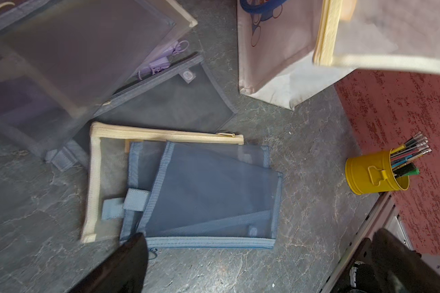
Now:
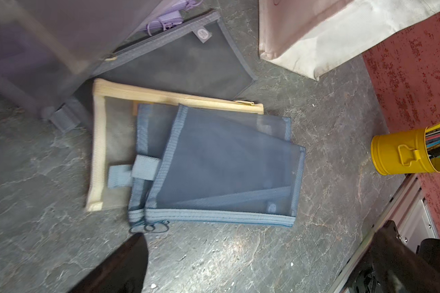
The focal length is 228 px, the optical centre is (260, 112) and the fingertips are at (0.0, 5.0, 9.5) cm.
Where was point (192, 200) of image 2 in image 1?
[178, 227]
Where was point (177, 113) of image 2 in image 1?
[165, 149]
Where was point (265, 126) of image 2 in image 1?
[245, 155]
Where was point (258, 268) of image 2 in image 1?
[241, 290]
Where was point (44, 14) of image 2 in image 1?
[49, 69]
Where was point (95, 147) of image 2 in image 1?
[91, 183]
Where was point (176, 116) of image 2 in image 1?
[164, 151]
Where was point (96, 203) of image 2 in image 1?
[90, 235]
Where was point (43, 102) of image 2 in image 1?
[46, 146]
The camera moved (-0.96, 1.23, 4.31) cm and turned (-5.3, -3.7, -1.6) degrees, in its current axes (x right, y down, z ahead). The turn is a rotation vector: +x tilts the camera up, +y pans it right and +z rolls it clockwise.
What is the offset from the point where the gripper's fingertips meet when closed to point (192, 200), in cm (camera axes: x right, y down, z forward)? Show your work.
Same point in image 1: (178, 227)
Lens distortion: small
Corrected for the turn = (178, 227) rotated by (5.3, 3.7, 1.6) degrees = (194, 198)
Shift in x = 194 - 192 = 2 px, too small to triangulate
Estimated depth ≈ 25.6 cm
Right of the camera ≈ -7.7 cm
Down from the camera ≈ 9.2 cm
Offset = (right, down, depth) - fingertips = (-7.7, 9.2, 25.6) - (0.0, 5.0, 9.5) = (-7.7, 4.2, 16.1) cm
Between the fingers? no
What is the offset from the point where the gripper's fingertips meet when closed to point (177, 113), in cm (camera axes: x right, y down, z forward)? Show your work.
Same point in image 1: (165, 149)
Lens distortion: small, but non-square pixels can throw off triangulation
Estimated depth ≈ 25.2 cm
Right of the camera = (x - centre x) * depth / focal length = (177 - 260) * 25.2 / 228 = -9.2 cm
Down from the camera = (y - centre y) * depth / focal length = (113 - 112) * 25.2 / 228 = 0.1 cm
Offset = (right, down, depth) - fingertips = (-9.2, 0.1, 25.2) - (0.0, 5.0, 9.5) = (-9.2, -4.9, 15.7) cm
Between the fingers? no
